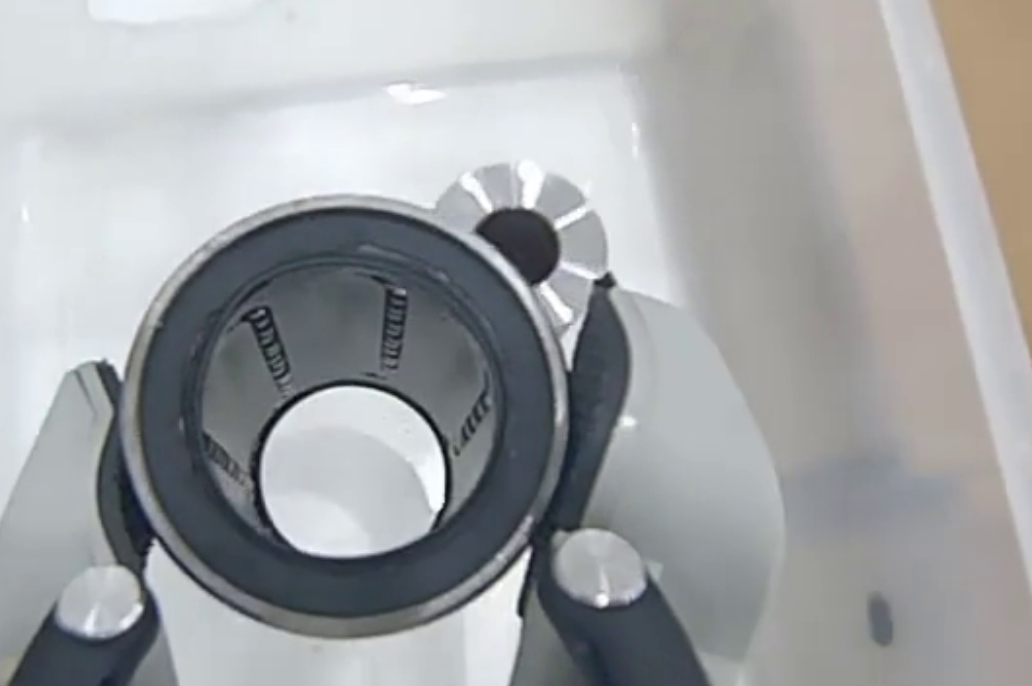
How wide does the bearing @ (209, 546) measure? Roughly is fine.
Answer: 0.05 meters.
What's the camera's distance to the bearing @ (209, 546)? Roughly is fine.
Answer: 0.10 meters.
